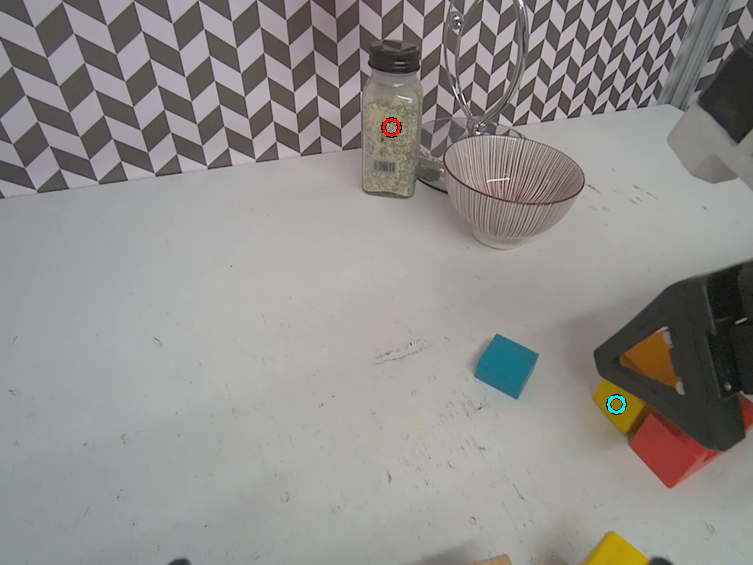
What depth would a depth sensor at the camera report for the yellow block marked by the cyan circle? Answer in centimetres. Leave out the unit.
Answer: 26.2
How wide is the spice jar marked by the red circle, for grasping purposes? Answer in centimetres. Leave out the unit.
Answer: 5.0
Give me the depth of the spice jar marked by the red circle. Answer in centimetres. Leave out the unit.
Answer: 38.3
